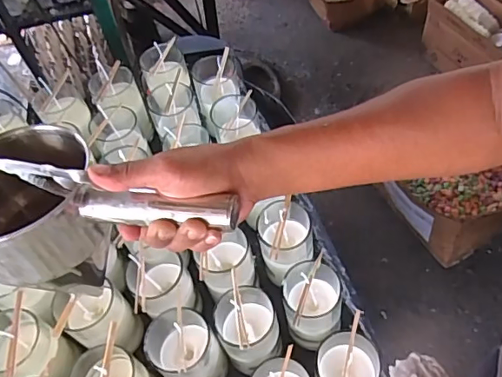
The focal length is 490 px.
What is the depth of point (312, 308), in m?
0.529
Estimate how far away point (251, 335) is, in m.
0.528
